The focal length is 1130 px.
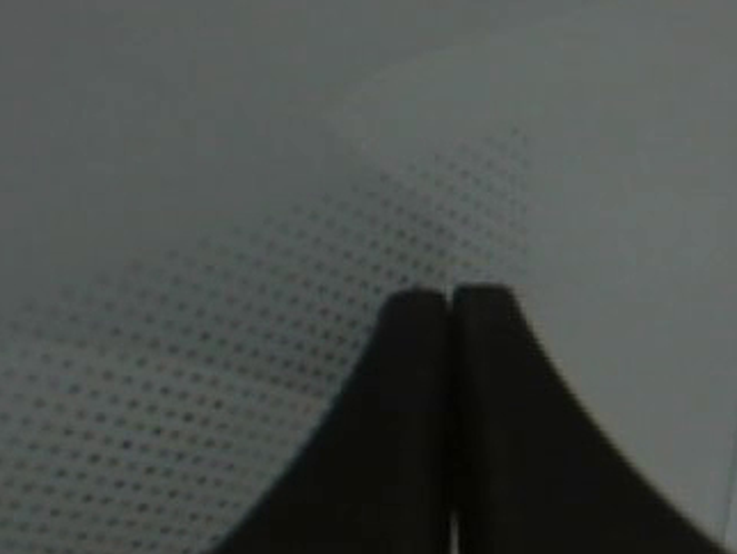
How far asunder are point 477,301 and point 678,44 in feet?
0.15

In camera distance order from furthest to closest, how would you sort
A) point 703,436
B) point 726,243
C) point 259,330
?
point 703,436 → point 726,243 → point 259,330

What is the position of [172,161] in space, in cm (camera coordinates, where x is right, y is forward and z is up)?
(-1.8, 10.4, 1.1)

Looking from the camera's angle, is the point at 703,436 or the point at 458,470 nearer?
the point at 458,470

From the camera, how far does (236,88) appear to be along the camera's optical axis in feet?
0.34

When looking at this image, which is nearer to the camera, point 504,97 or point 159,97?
point 159,97

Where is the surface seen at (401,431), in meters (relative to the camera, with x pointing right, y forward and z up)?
(0.003, 0.091, -0.012)

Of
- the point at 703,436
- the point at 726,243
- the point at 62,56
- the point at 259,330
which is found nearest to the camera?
the point at 62,56

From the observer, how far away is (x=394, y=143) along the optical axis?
116mm

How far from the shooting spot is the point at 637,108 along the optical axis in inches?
5.28

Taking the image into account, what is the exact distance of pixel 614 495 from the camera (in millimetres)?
81

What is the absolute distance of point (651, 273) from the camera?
0.503ft

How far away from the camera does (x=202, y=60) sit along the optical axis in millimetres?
101

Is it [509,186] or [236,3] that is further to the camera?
[509,186]

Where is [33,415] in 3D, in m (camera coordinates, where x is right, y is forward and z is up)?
(-0.031, 0.112, -0.013)

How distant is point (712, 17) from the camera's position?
0.13m

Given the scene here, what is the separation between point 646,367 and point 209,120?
0.09m

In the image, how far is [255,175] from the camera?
11.0 centimetres

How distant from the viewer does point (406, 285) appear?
12.8 cm

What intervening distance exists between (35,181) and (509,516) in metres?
0.05

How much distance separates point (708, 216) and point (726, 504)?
0.234ft

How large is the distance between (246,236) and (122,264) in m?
0.01
